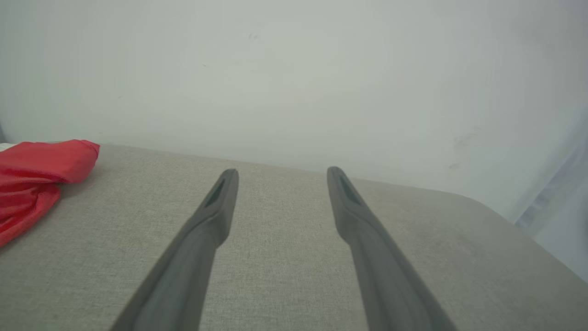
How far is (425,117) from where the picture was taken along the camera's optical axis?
0.687m

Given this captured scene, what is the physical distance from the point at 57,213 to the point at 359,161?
2.258ft

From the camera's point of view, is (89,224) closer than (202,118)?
Yes

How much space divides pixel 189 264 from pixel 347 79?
62.3cm

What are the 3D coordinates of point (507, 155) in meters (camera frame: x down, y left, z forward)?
(-0.013, -0.790, 0.795)

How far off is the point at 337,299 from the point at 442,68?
26.52 inches

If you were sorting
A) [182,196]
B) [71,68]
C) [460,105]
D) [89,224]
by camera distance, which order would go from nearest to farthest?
1. [89,224]
2. [182,196]
3. [71,68]
4. [460,105]

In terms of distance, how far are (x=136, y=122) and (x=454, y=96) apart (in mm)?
916

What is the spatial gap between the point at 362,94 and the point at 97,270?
64.3cm

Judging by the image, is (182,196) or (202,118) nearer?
(182,196)

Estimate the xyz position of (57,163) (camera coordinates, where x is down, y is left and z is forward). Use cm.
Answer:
(0.6, 29.2, 26.3)

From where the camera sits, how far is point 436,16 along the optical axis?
56.2 cm

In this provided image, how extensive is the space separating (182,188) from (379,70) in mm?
562

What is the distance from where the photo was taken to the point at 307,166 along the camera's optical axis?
71.2 centimetres

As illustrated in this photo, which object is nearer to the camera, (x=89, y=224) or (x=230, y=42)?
(x=89, y=224)

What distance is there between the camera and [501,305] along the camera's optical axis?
0.287m

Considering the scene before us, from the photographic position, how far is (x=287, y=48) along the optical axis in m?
0.558

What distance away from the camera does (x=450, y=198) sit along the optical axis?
0.557m

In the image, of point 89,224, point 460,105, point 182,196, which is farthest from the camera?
point 460,105

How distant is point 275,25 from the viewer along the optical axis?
533mm

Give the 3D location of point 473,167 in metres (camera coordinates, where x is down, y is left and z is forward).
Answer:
(0.030, -0.654, 0.797)

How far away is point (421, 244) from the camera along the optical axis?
1.187 feet

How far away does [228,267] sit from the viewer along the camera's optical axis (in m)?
0.250
